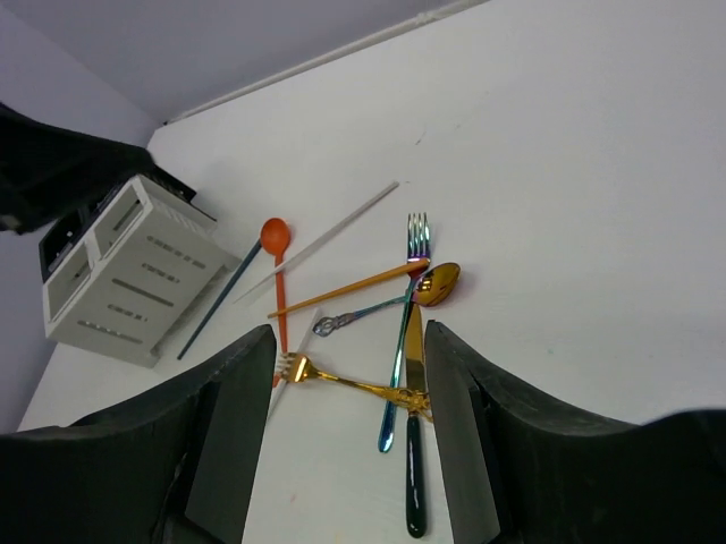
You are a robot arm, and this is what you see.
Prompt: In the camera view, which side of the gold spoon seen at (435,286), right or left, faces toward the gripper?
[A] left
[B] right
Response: [A]

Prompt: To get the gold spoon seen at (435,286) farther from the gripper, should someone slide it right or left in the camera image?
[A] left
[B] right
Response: [B]

